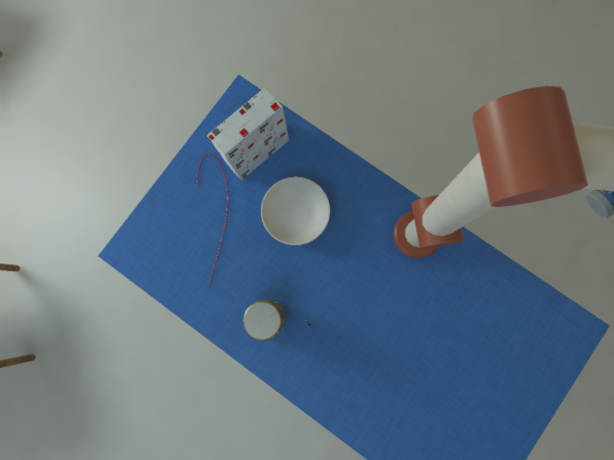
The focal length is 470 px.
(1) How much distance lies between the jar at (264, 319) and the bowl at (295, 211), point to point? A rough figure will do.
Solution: ~28 centimetres
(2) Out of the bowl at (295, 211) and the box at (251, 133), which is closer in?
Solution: the box
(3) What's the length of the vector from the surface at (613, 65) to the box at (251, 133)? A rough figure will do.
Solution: ~189 centimetres
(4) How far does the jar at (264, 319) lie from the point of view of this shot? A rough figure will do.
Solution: ~99 centimetres
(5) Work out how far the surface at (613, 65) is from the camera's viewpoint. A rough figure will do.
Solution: ~204 centimetres
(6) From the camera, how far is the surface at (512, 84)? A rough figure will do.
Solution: ~204 centimetres
